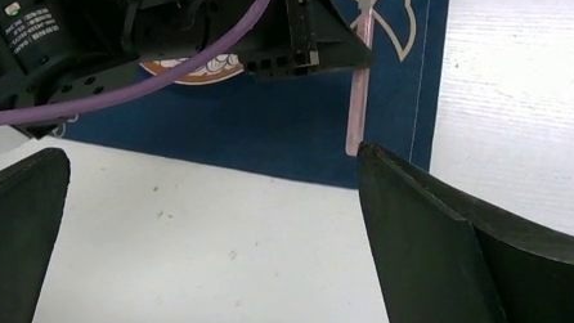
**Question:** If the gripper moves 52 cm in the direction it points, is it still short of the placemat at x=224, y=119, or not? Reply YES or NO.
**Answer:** NO

